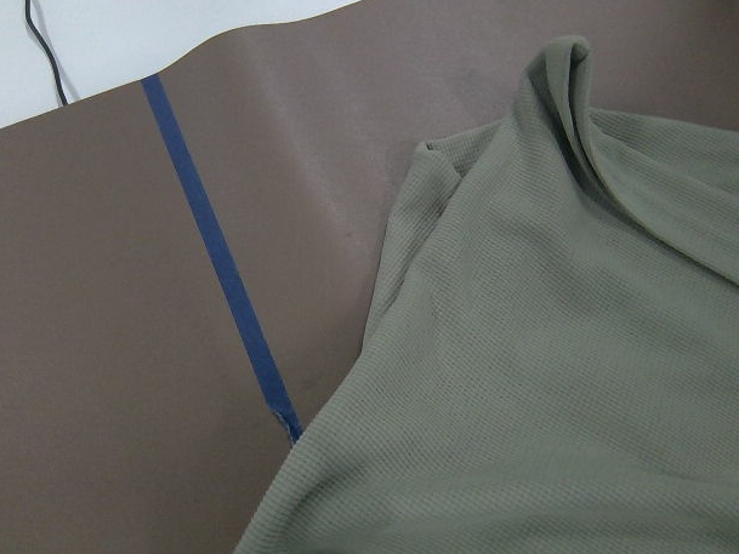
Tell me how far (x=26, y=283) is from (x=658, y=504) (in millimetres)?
309

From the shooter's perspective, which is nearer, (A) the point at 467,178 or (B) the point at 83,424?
(B) the point at 83,424

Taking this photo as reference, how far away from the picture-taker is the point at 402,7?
1.087 feet

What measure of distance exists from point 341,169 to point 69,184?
14.1cm

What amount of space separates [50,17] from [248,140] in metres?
0.287

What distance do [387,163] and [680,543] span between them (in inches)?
8.65

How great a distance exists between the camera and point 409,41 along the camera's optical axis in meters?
0.323

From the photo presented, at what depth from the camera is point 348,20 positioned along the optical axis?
1.076 feet

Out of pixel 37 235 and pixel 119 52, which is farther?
pixel 119 52

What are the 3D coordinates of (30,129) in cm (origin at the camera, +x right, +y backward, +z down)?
(-18.2, -30.3, -8.0)

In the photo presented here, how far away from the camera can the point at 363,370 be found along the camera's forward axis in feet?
0.832

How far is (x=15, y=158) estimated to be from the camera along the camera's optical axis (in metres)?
0.297

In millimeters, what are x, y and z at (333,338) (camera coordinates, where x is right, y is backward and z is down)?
(-17, -266, 29)

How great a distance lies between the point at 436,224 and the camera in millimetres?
285

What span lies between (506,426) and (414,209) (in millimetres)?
114

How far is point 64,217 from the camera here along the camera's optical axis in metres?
0.286

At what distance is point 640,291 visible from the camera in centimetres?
27.4

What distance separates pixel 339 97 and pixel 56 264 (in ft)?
0.555

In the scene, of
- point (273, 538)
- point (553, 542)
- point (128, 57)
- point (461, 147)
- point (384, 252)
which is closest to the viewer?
point (273, 538)

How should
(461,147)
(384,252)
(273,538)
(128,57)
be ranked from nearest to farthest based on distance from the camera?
(273,538)
(384,252)
(461,147)
(128,57)

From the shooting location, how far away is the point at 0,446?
249 mm

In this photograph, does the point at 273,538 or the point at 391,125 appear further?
the point at 391,125

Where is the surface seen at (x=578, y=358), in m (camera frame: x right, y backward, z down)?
(0.097, -0.263, 0.038)
